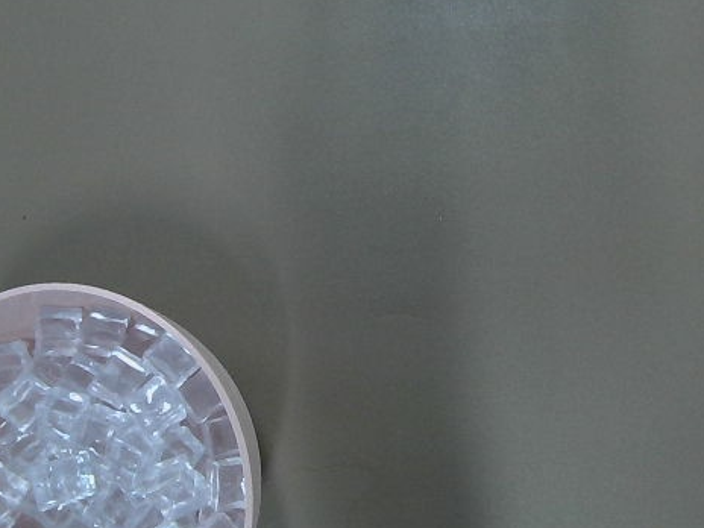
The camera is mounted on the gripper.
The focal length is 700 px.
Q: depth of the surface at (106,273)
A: That's 0.431 metres.
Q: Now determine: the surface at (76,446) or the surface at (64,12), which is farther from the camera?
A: the surface at (64,12)
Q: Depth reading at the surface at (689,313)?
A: Somewhere near 0.371 metres.
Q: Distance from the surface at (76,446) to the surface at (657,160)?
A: It's about 0.341 metres.
